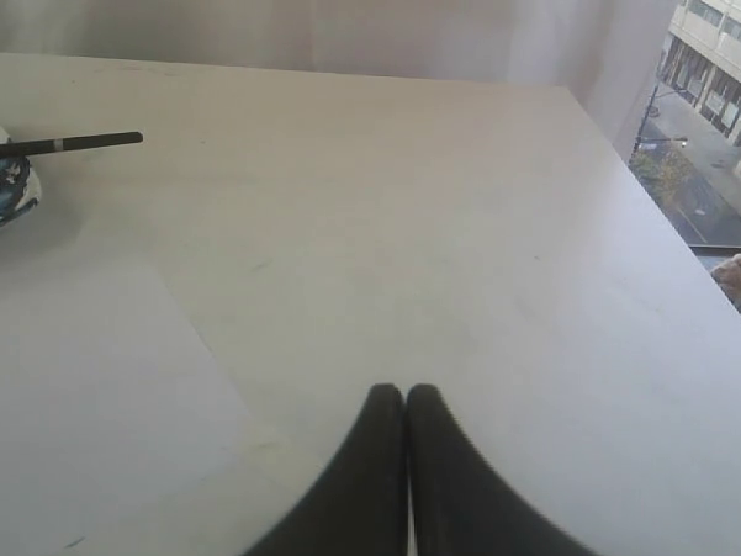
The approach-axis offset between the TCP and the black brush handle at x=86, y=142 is 35.7 cm.
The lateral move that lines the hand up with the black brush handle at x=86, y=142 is 22.2 cm left.
